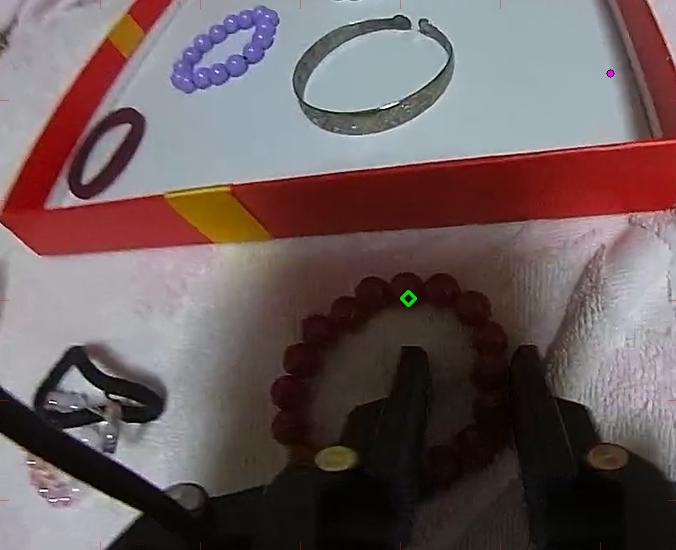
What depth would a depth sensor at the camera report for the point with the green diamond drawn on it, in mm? About 138 mm.
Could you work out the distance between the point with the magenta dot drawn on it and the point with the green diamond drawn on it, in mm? About 108 mm.
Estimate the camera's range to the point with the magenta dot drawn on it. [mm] About 150 mm.
